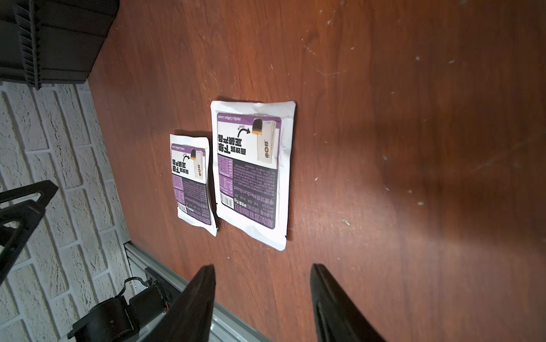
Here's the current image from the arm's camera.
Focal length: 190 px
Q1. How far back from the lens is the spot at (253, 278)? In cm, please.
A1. 22.3

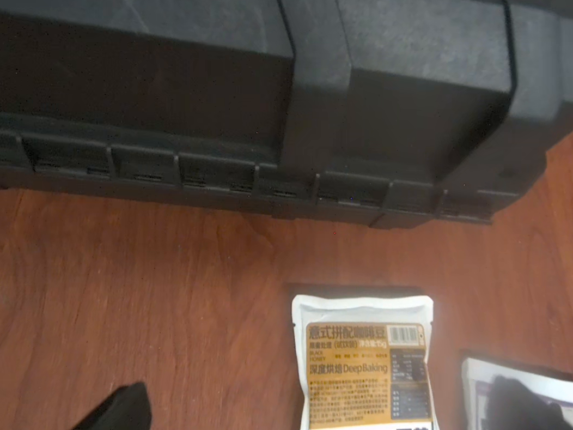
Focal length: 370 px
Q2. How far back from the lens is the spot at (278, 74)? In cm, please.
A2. 11.2

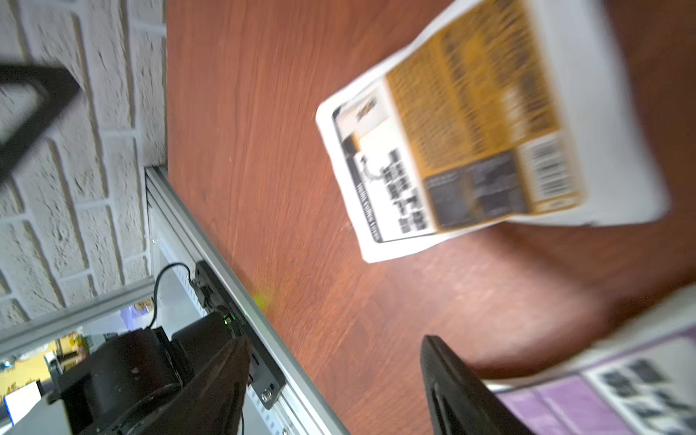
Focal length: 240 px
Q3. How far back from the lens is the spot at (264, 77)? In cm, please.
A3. 18.0

